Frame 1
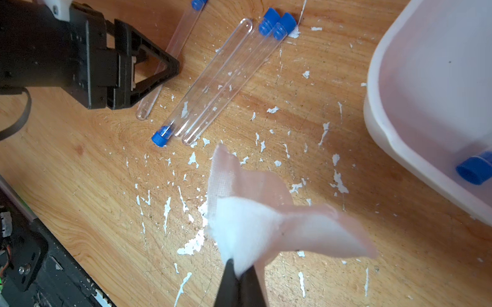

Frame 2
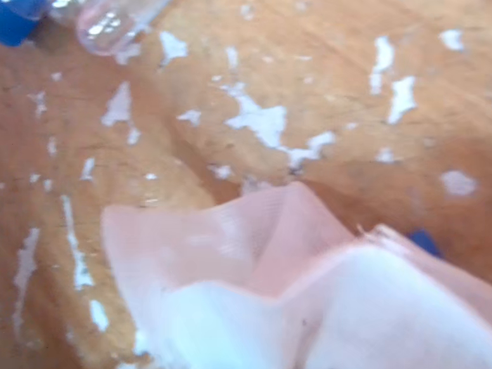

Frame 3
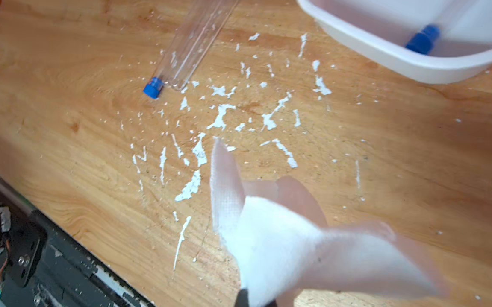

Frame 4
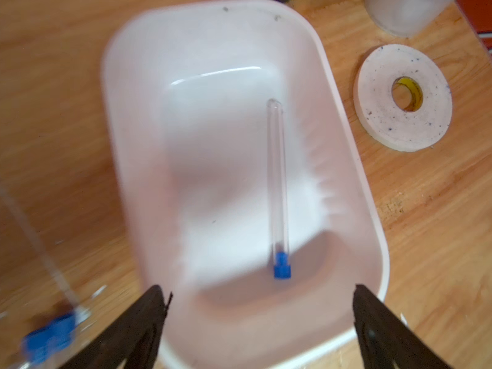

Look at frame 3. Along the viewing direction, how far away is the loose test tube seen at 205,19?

31.1 cm

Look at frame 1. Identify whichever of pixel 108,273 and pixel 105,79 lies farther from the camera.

Pixel 108,273

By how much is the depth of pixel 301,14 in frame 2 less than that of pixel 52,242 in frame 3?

27.9 cm

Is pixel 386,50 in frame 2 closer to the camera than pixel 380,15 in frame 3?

Yes

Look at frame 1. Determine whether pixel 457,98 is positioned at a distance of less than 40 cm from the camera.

Yes

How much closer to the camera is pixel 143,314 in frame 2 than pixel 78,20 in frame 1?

3.2 cm

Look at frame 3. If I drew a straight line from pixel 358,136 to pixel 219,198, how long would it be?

15.9 cm

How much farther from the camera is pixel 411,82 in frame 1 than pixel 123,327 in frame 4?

9.9 cm

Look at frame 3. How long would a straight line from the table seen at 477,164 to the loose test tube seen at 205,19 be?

27.6 cm

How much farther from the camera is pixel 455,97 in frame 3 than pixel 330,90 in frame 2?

9.4 cm

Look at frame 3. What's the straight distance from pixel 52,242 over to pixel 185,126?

24.2 cm

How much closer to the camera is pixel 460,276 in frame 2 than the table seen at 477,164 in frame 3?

9.8 cm

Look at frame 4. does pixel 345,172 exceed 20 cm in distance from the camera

No

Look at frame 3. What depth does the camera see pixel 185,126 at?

30.6 cm

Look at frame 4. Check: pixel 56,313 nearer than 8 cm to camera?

No

